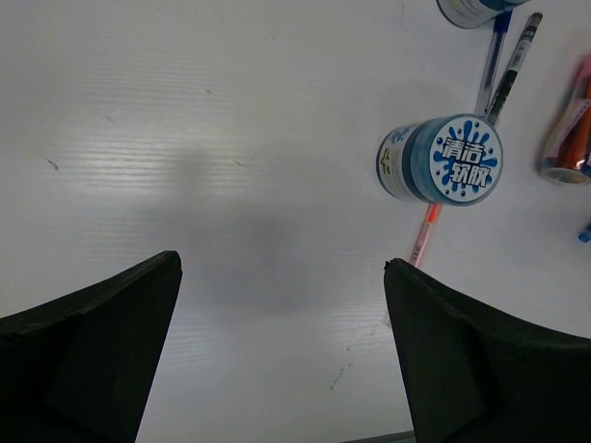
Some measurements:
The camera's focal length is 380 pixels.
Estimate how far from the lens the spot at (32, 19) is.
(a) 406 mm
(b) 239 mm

(b) 239 mm

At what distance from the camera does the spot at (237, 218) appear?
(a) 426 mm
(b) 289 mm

(b) 289 mm

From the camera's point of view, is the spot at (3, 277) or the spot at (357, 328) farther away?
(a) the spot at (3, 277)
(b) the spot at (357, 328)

(b) the spot at (357, 328)

